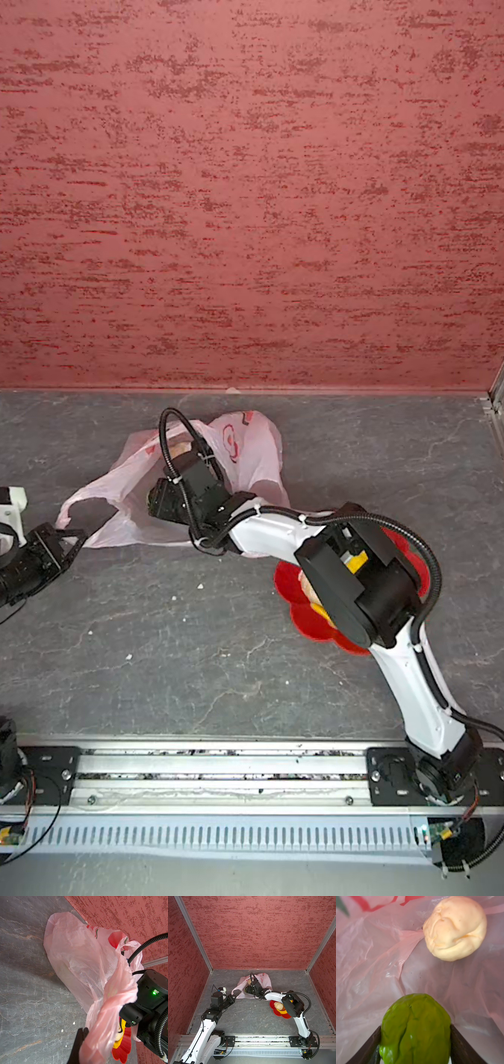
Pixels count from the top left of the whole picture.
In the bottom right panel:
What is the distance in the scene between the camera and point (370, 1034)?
8.25 inches

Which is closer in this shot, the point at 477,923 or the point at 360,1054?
the point at 360,1054

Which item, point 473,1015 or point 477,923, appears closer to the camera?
point 477,923

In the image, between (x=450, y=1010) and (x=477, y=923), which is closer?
(x=477, y=923)

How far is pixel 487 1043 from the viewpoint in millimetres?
110

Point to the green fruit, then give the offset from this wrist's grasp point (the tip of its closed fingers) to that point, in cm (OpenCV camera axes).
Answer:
(412, 1009), offset (0.0, -2.4, -1.4)

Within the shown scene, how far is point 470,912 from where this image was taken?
0.292 ft

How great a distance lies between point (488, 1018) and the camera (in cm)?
11.3

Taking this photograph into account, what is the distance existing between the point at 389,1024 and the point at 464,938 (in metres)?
0.105

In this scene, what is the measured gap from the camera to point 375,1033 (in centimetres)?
8.0

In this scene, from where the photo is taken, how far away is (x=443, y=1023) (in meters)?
0.083

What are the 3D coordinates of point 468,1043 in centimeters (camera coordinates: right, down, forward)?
(3.5, 4.3, 7.3)

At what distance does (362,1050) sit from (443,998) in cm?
11.1

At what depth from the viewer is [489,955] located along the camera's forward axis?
4.77 inches

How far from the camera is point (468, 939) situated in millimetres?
101

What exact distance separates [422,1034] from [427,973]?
0.350ft

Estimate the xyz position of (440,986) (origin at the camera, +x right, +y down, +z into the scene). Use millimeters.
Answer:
(31, 9, 149)

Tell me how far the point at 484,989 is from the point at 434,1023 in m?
0.081
